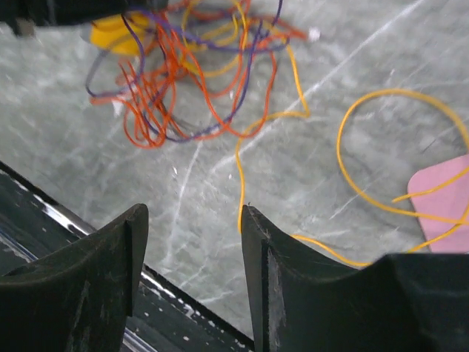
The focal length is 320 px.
(1) Say whether the pink clipboard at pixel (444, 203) is less than 100 millimetres from the pincer tips.
Solution: Nope.
